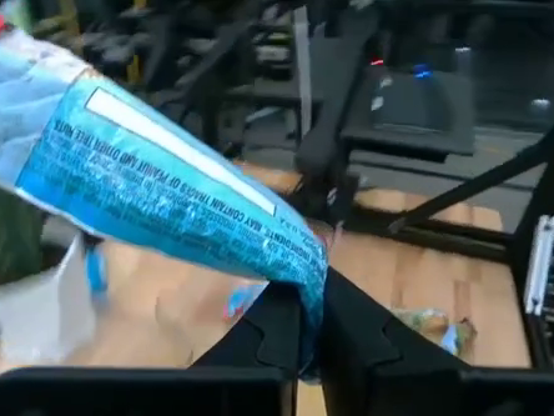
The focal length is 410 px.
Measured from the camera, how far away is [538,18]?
3.15 meters

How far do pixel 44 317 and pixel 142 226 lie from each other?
0.50 metres

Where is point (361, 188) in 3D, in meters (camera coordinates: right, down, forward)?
(0.187, -0.044, 0.913)

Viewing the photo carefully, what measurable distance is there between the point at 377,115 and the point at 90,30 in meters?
2.19

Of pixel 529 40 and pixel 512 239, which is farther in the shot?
pixel 529 40

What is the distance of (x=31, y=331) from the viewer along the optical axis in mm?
487

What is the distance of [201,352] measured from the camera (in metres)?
0.56

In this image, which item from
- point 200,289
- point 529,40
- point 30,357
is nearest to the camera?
point 30,357

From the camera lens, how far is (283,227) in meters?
0.09

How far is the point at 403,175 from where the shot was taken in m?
2.56

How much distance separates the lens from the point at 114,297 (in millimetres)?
637

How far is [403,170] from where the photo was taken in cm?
263.3

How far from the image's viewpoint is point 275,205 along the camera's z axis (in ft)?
0.31

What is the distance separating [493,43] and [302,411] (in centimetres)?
366.1

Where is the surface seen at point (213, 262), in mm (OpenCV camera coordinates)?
(-14, 12, 90)

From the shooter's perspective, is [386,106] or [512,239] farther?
[386,106]

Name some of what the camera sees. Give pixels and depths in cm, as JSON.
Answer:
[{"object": "bar", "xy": [115, 160], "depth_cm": 8.1}]

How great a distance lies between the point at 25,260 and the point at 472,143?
95.3 centimetres
